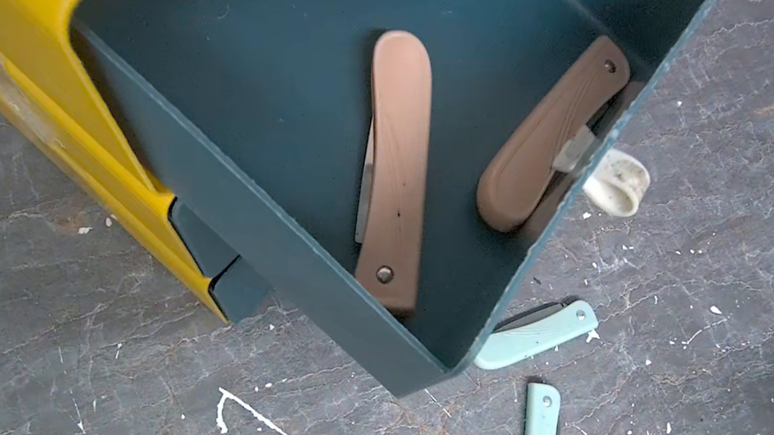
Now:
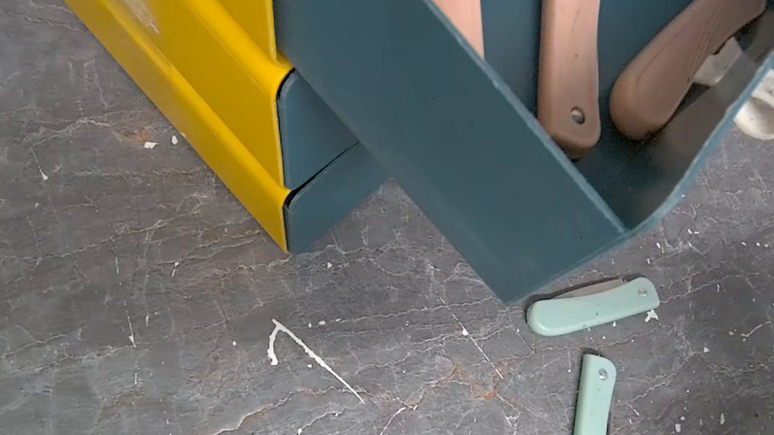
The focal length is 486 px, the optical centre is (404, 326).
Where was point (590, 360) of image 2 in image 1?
[534, 389]
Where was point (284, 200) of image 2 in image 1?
[207, 285]
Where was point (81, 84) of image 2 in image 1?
[10, 178]
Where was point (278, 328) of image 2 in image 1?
[225, 396]
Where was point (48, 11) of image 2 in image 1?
out of view
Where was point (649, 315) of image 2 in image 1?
[590, 335]
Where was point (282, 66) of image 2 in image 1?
[165, 195]
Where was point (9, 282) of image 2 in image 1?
out of view
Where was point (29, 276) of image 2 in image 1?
out of view
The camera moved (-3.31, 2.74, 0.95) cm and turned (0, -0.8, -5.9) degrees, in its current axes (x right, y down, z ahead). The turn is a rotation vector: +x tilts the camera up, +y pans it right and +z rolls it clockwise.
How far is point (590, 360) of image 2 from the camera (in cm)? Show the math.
Match in image 1: (534, 389)
Lens distortion: small
Corrected for the turn = (534, 389) rotated by (0, 0.8, 5.9) degrees = (534, 403)
Shift in x = 534 - 590 = -56 px
Pixels from centre = 534 - 404 = 130 px
Depth = (focal length × move right - pixels from centre × move ahead) / shift = (486 × (-3.31) - 130 × 0.95) / (-56) = (-1608.66 - 123.5) / (-56) = -1732.16 / (-56) = 30.9 cm
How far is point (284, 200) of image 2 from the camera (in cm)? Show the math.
Match in image 1: (207, 285)
Lens distortion: small, but non-square pixels can throw off triangulation
Estimated depth ≈ 22.7 cm
